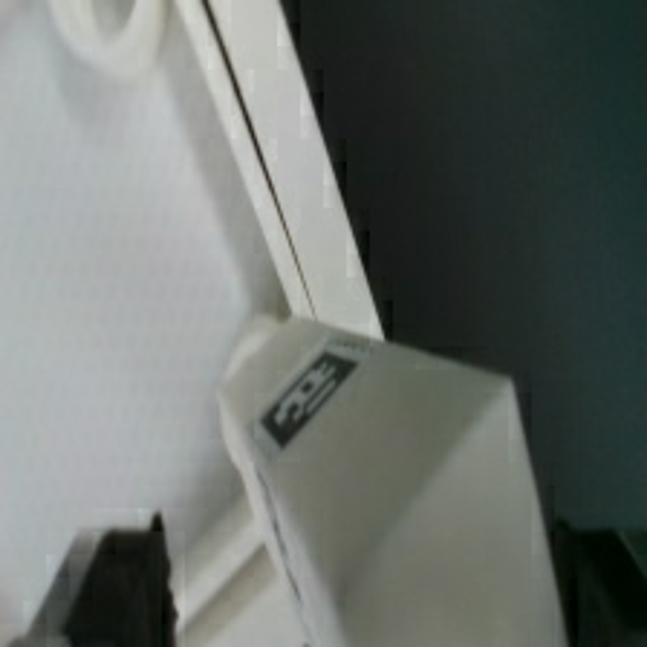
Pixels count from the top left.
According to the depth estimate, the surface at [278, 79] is 0.159m from the camera.
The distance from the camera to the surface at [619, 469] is 0.224m.
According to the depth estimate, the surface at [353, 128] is 0.192m from the camera.
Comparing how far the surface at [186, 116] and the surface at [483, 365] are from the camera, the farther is the surface at [483, 365].
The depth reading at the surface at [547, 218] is 0.206m.
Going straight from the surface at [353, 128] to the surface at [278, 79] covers 0.043m.
